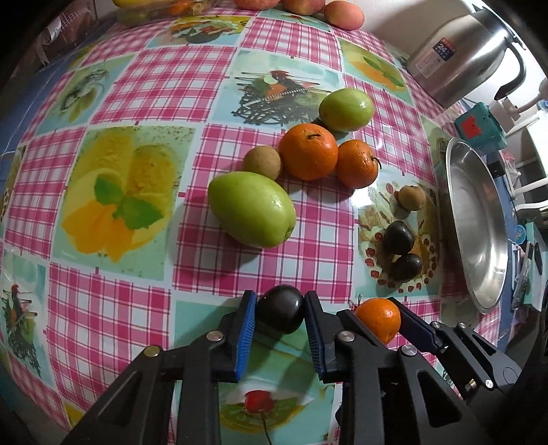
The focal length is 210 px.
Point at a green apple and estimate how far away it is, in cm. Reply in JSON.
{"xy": [253, 209], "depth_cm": 10.1}
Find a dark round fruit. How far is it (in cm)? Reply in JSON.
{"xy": [398, 241], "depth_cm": 14.2}
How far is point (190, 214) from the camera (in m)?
0.129
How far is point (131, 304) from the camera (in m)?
0.110
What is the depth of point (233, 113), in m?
0.145
